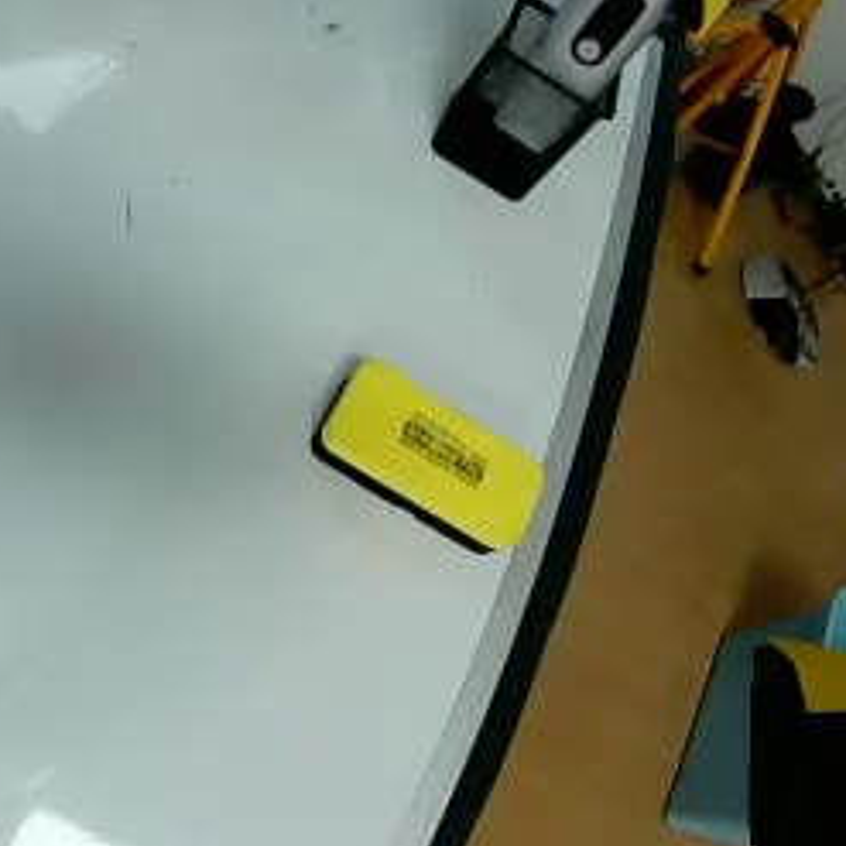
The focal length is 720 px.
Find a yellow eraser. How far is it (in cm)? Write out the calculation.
Pixel: (392, 436)
Edge pixels: (336, 399), (530, 522)
Span in pixels = sqrt((530 - 336)^2 + (522 - 399)^2) = 230 px
Actual span ≈ 11.2 cm
Depth = focal length * actual span / span in pixels = 720 * 11.2 / 230 = 35.1 cm
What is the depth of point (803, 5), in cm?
140.6
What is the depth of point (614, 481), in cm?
138.9
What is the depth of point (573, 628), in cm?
121.8
